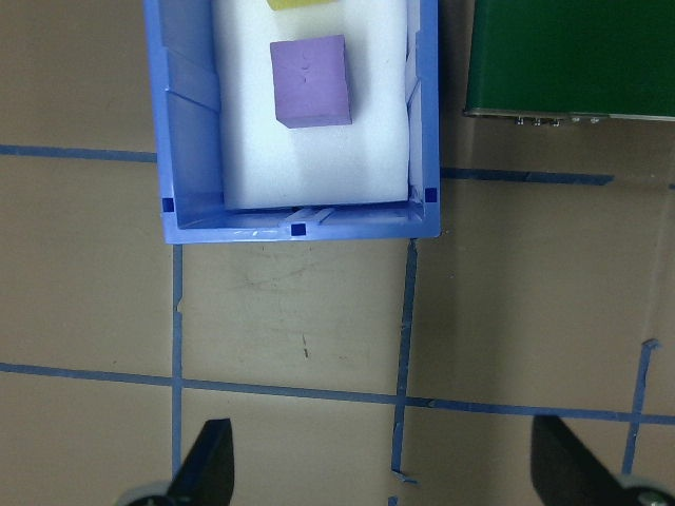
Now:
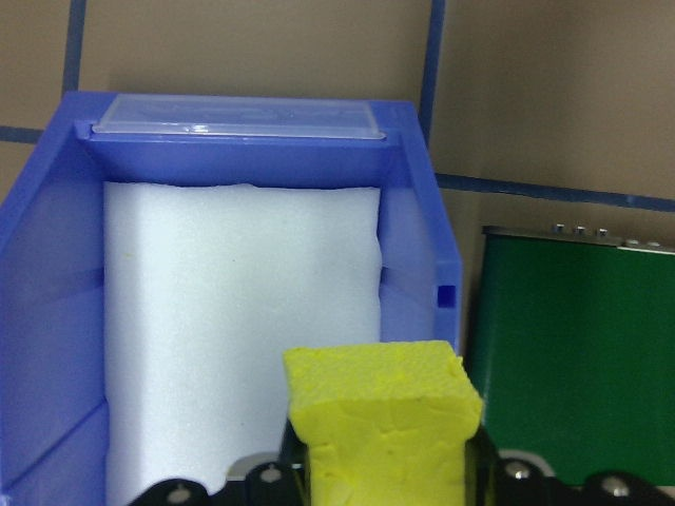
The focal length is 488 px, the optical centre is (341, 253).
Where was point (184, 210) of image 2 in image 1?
out of view
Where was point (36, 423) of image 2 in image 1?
[175, 30]
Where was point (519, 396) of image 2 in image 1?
[507, 38]
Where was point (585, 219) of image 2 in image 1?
out of view
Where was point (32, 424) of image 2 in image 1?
[173, 27]
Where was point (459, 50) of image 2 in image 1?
out of view
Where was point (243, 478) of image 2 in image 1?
on the gripper
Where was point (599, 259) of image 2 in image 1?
out of view
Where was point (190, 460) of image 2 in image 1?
[272, 113]
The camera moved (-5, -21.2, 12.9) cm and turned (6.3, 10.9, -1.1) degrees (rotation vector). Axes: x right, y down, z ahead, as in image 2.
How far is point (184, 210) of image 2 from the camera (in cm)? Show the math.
In image 1: out of view, so can't triangulate
Depth by eye ≈ 30.2 cm
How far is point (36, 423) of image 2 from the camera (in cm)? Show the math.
In image 1: (175, 30)
Lens distortion: small
Without the rotation = (175, 30) rotated by (-6.3, -10.9, 1.1) degrees = (78, 72)
Disparity in y = 72 − 423 = -351 px
Pixels from centre = 72 − 253 = -181 px
Depth = (focal length × move down − pixels from centre × move ahead) ÷ disparity = (488 × (-21.2) − (-181) × 12.9) ÷ (-351) = (-10345.6 − (-2334.9)) ÷ (-351) = -8010.7 ÷ (-351) = 22.8 cm
